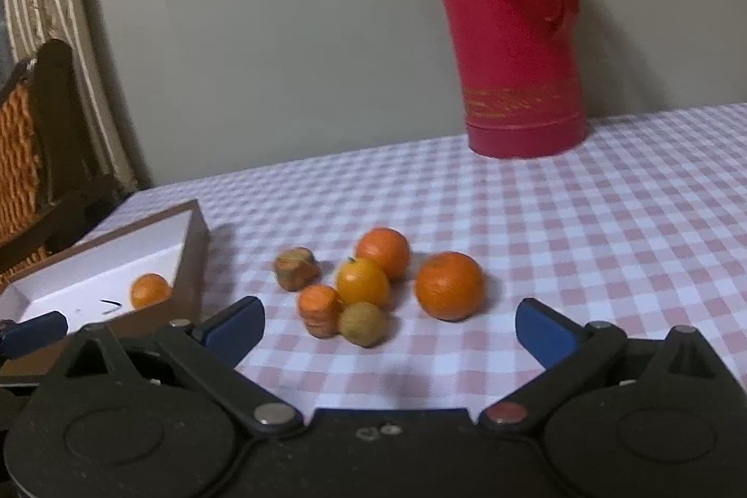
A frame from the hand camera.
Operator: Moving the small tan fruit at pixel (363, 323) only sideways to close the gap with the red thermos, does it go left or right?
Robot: Right
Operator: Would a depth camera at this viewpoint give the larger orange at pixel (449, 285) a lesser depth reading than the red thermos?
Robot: Yes
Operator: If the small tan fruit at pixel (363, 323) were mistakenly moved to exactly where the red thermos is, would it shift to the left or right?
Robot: Right
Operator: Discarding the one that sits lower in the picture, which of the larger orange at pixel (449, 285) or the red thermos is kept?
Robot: The red thermos
